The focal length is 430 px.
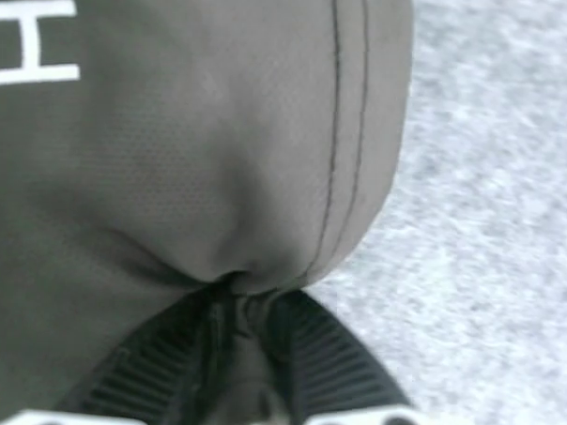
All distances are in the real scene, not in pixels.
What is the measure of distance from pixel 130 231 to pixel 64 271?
0.078 ft

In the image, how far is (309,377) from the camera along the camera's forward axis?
0.090 m

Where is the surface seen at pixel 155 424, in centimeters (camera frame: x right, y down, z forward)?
(-2.4, 3.9, 7.8)

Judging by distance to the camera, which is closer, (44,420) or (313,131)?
(44,420)

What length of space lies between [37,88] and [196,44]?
41 millimetres

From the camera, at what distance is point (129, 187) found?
0.325 ft

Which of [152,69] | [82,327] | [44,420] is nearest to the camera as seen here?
[44,420]

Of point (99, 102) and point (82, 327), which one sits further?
point (82, 327)

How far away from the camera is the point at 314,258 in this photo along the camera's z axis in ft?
0.357

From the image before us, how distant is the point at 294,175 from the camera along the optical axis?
9.9 centimetres

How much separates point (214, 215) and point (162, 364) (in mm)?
35

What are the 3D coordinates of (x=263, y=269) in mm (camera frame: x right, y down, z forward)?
(-5, 15, 110)

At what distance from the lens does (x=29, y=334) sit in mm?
119

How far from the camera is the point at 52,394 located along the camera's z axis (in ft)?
0.415

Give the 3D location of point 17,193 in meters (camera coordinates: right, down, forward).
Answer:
(-0.066, -0.005, 0.104)

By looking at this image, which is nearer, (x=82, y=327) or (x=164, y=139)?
(x=164, y=139)

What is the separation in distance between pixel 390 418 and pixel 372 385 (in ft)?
0.037

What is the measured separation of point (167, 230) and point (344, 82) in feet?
0.179

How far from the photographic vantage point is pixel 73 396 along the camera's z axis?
3.14 inches

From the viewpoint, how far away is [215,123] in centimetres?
9.3

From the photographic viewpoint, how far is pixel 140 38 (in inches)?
3.66

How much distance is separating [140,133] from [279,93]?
32mm

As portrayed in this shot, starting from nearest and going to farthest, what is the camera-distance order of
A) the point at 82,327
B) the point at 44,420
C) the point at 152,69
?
the point at 44,420 < the point at 152,69 < the point at 82,327
